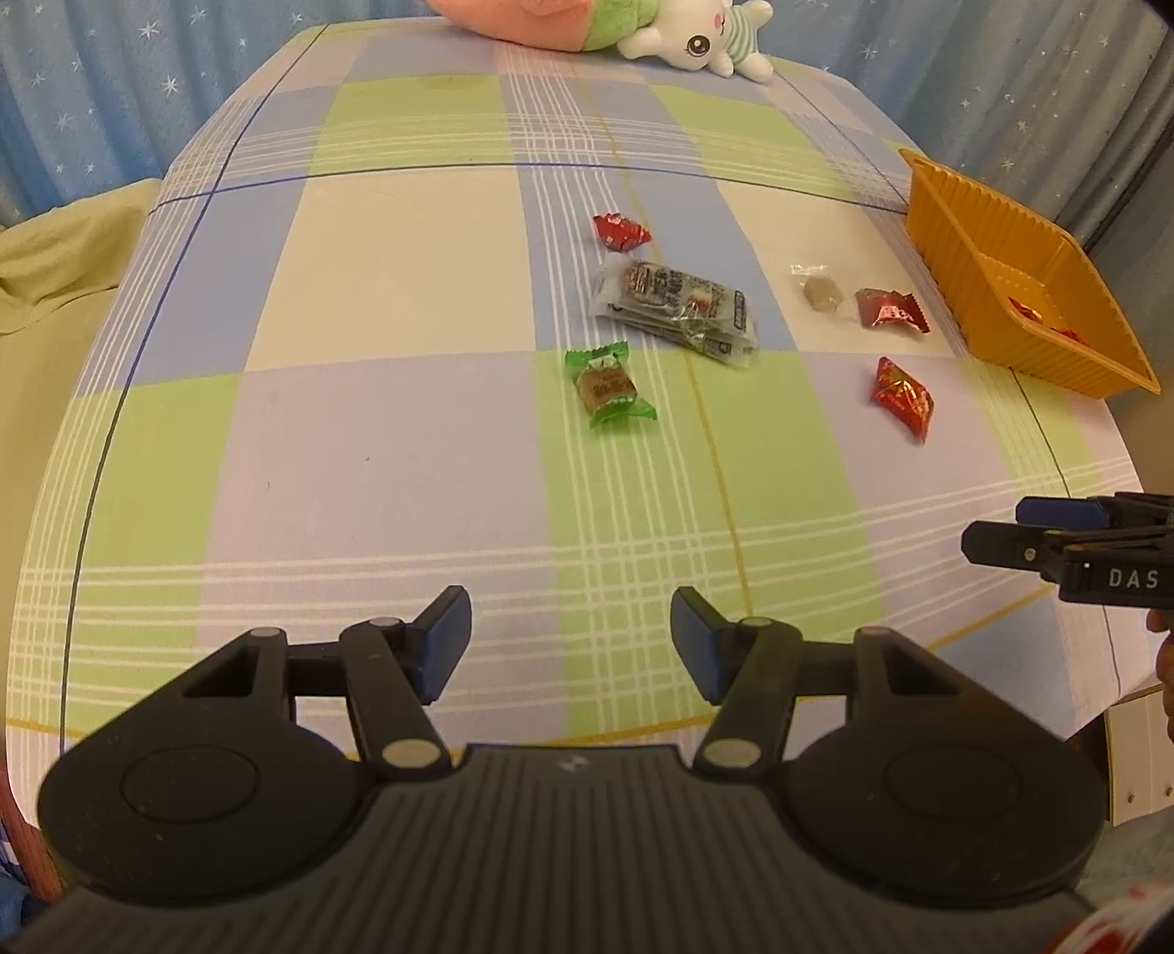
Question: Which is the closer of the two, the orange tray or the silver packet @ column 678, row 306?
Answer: the silver packet

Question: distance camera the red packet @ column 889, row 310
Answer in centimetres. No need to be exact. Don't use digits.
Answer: thirty centimetres

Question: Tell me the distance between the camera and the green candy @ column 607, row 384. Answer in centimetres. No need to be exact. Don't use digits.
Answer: twenty-four centimetres

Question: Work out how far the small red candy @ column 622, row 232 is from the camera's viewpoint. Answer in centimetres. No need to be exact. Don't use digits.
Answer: twenty-nine centimetres

